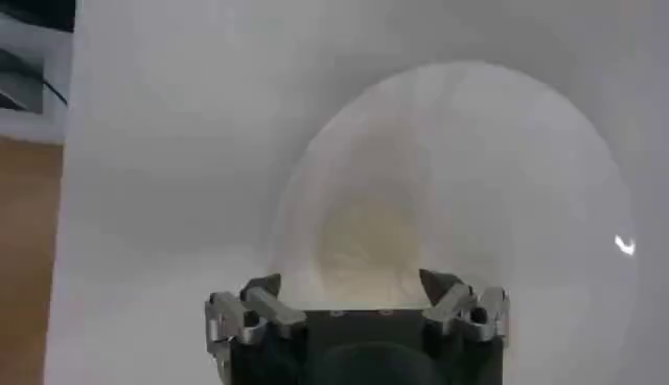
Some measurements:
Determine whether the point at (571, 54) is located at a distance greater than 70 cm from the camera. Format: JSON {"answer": false}
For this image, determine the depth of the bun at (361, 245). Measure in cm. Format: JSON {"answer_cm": 26.4}
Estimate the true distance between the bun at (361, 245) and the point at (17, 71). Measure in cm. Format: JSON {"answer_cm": 81.2}
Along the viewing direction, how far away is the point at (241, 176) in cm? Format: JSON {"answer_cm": 25.2}
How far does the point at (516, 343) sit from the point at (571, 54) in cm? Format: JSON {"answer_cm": 26.0}
